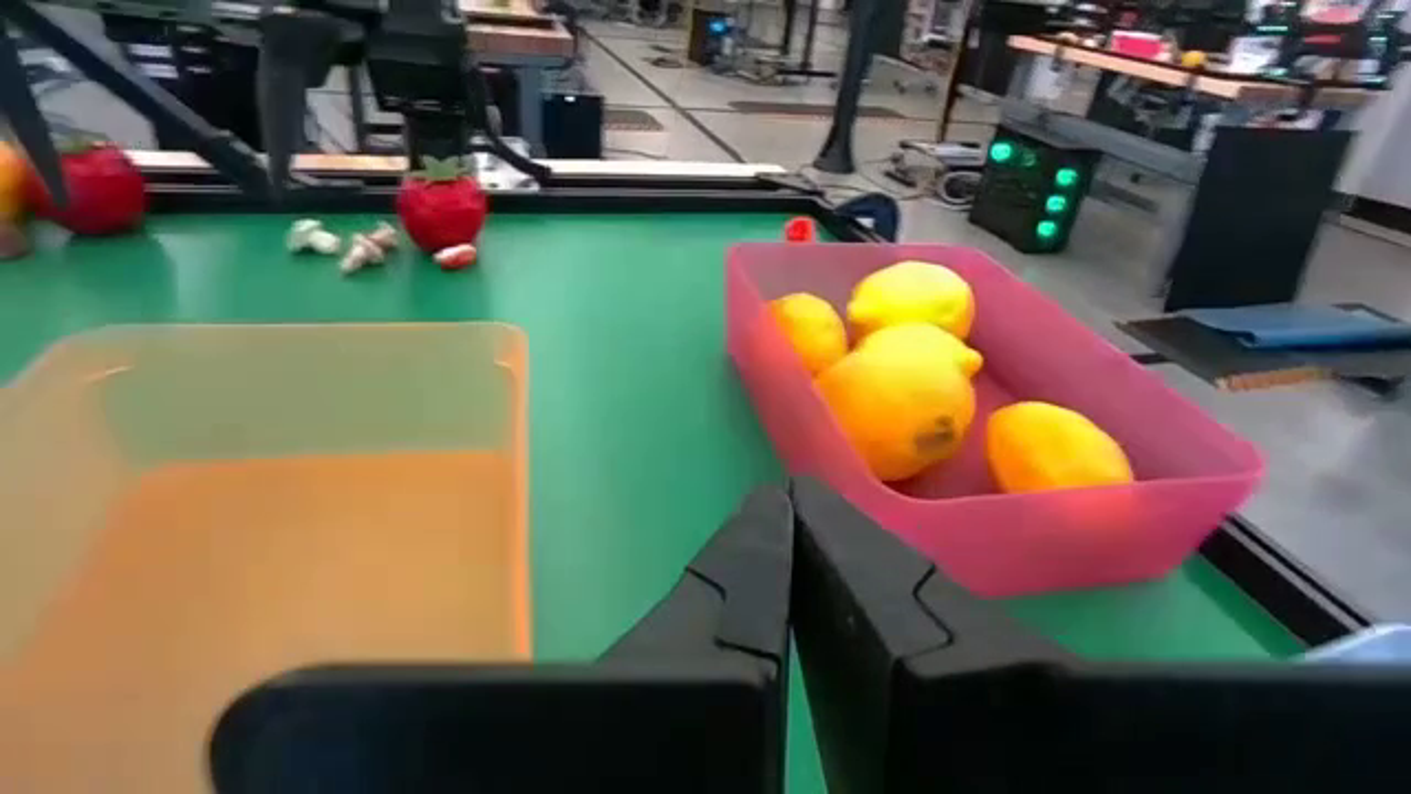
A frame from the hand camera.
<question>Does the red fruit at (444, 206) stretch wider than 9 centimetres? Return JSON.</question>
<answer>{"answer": false}</answer>
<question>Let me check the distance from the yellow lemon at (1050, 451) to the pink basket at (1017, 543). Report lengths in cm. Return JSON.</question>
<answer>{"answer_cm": 6}</answer>
